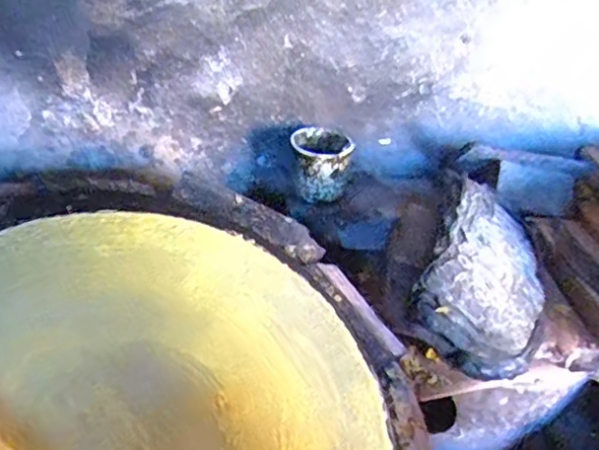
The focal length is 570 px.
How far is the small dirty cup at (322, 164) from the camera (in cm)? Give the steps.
Edges: (321, 126), (321, 202)
Real span ≈ 11.2 cm
Span in pixels = 202 - 126 = 76 px
Depth = focal length * real span / span in pixels = 570 * 11.2 / 76 = 84.0 cm
